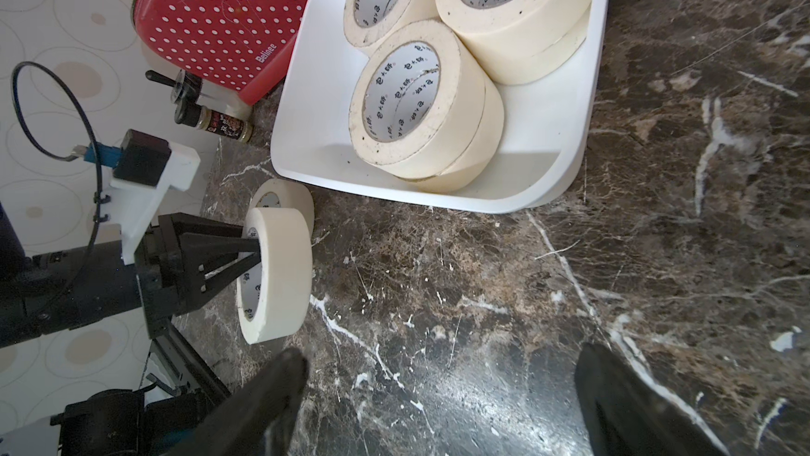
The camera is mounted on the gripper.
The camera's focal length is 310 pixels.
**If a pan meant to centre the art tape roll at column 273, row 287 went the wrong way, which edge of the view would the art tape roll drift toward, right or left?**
left

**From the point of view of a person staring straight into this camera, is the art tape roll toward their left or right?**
right

